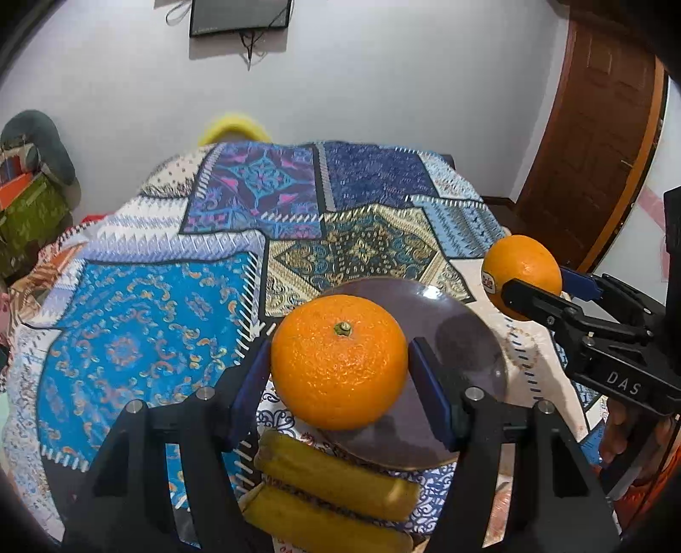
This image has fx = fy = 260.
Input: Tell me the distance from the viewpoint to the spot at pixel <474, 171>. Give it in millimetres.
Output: ~1573 mm
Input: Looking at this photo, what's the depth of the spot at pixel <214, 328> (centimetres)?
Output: ~20.9 cm
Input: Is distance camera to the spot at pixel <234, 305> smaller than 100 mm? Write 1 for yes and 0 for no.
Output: 0
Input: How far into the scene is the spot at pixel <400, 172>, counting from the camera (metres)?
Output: ~0.452 m
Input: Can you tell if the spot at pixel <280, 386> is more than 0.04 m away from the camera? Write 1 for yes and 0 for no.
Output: 1
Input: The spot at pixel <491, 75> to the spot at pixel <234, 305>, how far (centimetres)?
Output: ~178.8 cm
